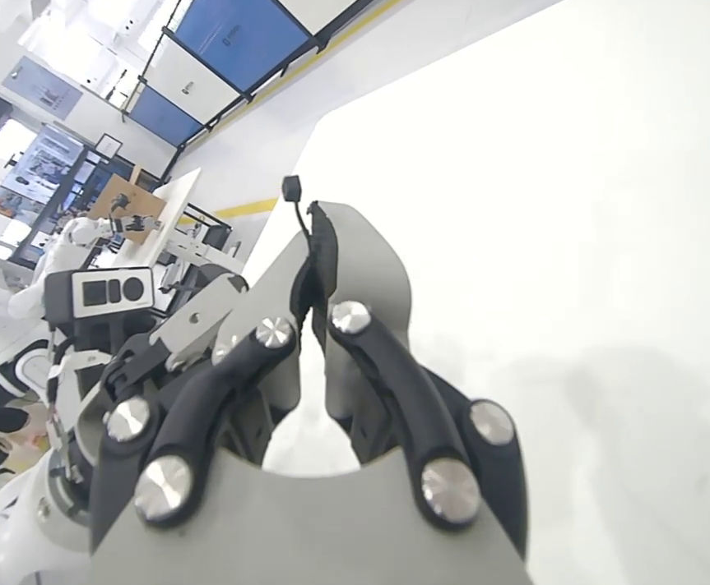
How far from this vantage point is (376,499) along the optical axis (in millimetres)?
66

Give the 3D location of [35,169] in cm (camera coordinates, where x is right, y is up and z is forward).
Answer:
(-347.4, 134.4, 355.3)

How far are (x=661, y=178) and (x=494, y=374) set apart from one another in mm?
166

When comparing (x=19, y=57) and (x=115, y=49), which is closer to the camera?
(x=19, y=57)

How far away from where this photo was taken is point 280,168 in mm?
2205

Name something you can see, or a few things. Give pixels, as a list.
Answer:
- zip tie (293, 189)

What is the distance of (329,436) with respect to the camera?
35.4 cm

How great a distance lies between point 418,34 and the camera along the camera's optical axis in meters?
1.738

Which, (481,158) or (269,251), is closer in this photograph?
(481,158)

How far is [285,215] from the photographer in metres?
0.596

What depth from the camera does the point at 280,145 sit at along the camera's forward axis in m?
2.391

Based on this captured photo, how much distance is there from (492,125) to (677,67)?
0.136 m

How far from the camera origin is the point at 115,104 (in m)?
4.102

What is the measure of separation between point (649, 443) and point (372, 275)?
19.7cm

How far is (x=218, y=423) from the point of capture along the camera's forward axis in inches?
2.92

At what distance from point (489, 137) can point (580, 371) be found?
0.231 m

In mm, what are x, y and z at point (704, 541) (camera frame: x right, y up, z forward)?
(149, -103, 191)

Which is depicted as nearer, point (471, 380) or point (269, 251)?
point (471, 380)
